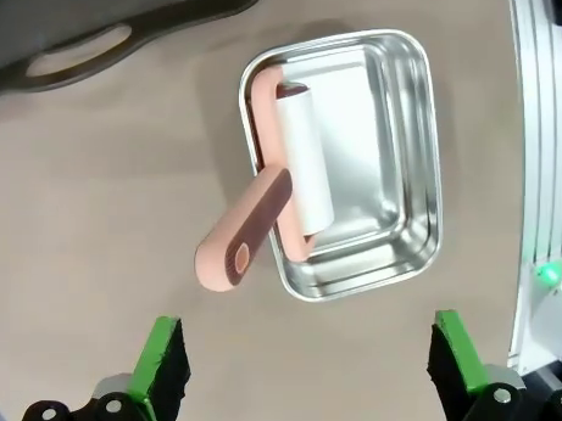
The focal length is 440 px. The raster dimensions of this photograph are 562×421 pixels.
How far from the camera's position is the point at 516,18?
0.466 meters

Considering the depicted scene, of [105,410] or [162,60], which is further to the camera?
[162,60]

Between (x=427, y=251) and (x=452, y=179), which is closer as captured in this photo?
(x=427, y=251)

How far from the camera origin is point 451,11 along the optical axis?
312mm

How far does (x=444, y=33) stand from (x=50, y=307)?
0.409 metres

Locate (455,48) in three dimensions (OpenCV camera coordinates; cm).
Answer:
(14.1, -13.3, 32.5)

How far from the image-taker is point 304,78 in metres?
0.317

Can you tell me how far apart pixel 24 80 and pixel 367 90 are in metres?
0.253

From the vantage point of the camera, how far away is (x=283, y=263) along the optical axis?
313mm

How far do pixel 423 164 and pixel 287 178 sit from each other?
0.369ft

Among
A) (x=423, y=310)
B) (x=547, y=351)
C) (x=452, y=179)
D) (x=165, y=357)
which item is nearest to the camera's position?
(x=165, y=357)

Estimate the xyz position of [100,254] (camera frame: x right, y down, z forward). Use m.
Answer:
(-0.149, 0.037, 0.345)

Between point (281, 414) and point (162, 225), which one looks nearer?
point (162, 225)

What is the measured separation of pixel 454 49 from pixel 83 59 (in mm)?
288

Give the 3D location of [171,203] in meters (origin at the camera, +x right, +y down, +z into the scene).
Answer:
(-0.086, -0.005, 0.339)

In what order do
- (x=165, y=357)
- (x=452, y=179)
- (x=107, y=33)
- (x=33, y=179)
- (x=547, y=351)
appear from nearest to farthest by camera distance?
(x=165, y=357) → (x=107, y=33) → (x=33, y=179) → (x=452, y=179) → (x=547, y=351)

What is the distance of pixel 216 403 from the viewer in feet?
1.384

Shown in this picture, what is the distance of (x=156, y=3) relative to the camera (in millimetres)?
280

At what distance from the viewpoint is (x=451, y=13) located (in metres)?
0.313

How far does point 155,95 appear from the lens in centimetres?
30.7

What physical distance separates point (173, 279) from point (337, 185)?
0.157 m

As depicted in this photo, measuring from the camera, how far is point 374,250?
0.358 m

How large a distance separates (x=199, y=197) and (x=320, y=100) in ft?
0.390
